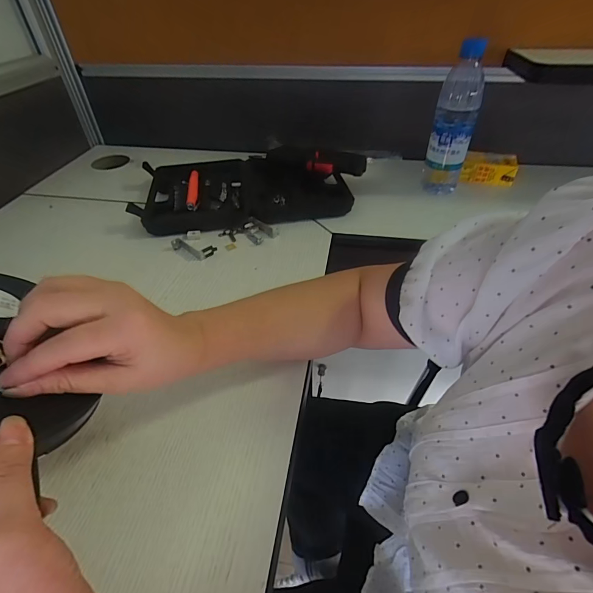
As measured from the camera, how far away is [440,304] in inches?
12.10

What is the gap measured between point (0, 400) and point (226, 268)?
321mm

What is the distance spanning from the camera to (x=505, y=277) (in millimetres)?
243

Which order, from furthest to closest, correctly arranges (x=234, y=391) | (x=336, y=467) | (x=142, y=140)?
(x=142, y=140) > (x=336, y=467) > (x=234, y=391)

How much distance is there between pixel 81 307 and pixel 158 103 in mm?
697

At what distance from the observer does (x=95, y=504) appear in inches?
11.24

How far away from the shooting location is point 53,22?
0.714 m

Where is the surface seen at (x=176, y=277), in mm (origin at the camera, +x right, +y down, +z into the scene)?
(-165, -26, 489)

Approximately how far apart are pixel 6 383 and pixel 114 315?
6.8 cm

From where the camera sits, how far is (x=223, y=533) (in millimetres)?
269

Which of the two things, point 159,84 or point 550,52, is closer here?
point 550,52

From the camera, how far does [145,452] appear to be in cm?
31.5

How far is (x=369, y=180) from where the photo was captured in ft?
2.191

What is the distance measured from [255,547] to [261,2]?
916 millimetres

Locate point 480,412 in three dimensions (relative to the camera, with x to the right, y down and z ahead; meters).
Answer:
(0.130, 0.082, 0.252)

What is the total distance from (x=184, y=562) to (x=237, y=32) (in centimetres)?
102.0

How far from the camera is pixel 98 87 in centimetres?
76.6

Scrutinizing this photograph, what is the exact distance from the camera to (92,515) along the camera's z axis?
28.0 cm

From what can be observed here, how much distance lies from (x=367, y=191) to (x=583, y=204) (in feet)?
1.473

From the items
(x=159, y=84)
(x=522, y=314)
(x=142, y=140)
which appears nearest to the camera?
(x=522, y=314)

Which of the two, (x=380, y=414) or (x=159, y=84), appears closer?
(x=380, y=414)

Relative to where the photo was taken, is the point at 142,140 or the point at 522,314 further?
the point at 142,140

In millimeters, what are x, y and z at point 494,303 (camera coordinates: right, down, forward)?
(141, 5, 254)
